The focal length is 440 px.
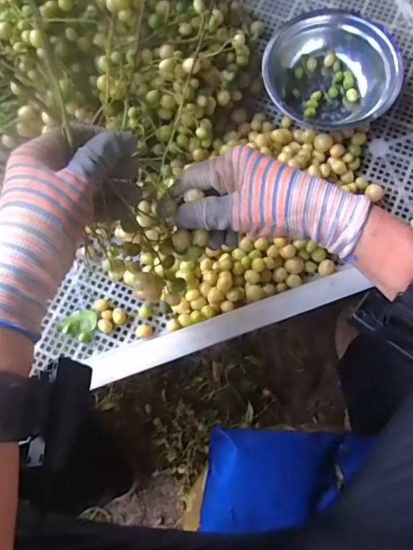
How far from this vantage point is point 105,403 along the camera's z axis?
71.5 centimetres

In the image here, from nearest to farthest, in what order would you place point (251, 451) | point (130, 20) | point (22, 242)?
point (22, 242), point (130, 20), point (251, 451)

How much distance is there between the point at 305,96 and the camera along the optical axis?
21.19 inches

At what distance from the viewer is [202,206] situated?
1.126ft

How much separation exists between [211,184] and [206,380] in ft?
1.453

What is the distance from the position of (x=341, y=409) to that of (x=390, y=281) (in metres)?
0.453

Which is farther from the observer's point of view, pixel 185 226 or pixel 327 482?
pixel 327 482

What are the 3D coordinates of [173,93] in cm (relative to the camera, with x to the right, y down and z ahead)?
(-3.4, -18.6, 45.3)

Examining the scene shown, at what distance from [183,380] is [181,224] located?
42.6 centimetres

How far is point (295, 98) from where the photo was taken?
527 mm

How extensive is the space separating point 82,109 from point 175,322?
237 millimetres

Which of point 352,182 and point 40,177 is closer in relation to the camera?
point 40,177

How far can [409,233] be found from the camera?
306 mm

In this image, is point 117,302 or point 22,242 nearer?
point 22,242

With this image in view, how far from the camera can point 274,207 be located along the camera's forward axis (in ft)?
1.038

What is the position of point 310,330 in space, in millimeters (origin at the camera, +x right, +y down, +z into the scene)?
(176, 95, 755)

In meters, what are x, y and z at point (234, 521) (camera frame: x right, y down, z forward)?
(0.030, 0.269, 0.485)

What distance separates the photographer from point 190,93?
1.521ft

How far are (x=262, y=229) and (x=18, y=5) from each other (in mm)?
341

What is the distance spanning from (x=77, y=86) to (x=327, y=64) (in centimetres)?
30.1

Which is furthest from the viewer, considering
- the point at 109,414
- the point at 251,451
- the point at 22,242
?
the point at 109,414

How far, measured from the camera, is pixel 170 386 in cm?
71.2

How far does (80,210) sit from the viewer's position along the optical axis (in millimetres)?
280
